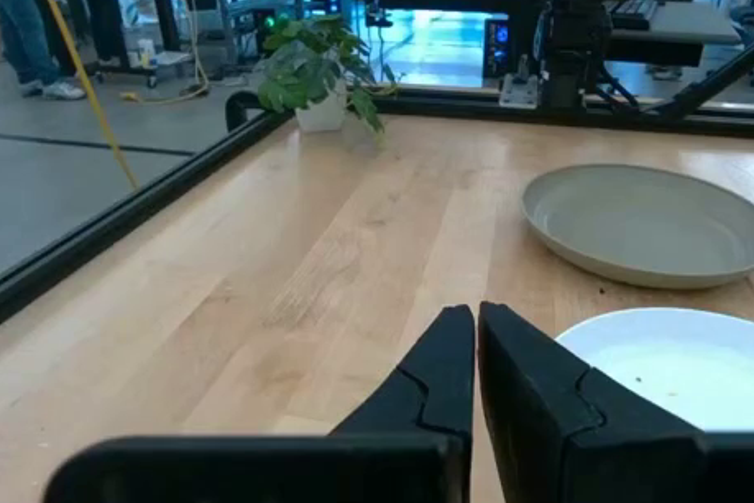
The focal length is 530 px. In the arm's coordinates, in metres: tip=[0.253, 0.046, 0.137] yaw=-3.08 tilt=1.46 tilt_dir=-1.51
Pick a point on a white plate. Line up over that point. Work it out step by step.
White plate: at (731, 373)
Spot straight below the gripper: below the image
Offset right in the image ≈ 0.166 m
Offset up in the image ≈ 0.139 m
Image right, in the arm's axes = (cos(yaw), sin(yaw)) = (cos(-3.08), sin(-3.08)) = (-0.998, -0.062)
Image up, in the arm's axes = (-sin(yaw), cos(yaw)) = (0.062, -0.998)
Move = offset right × image right + offset up × image up = 0.166 × (-0.998, -0.062) + 0.139 × (0.062, -0.998) = (-0.157, -0.149) m
Target = tip + move = (0.253, 0.046) + (-0.157, -0.149) = (0.096, -0.103) m
Distance to move = √((-0.157)² + (-0.149)²) = 0.216 m
Lined up already (within 0.02 m)? 0.216 ≥ 0.02, so no
